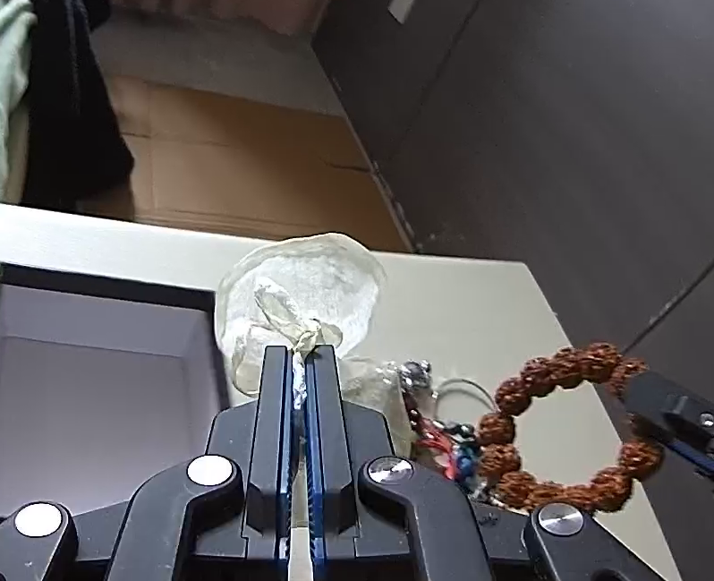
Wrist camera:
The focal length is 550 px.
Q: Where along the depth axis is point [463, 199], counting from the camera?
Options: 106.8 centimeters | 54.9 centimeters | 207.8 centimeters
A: 106.8 centimeters
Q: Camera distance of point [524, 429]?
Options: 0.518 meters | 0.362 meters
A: 0.362 meters
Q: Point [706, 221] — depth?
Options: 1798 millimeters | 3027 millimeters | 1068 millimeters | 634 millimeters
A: 634 millimeters
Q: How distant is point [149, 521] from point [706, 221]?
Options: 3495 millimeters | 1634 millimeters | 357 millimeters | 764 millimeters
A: 764 millimeters
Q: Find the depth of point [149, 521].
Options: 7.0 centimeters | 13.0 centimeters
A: 7.0 centimeters
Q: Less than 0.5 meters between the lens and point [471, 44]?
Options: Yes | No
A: No
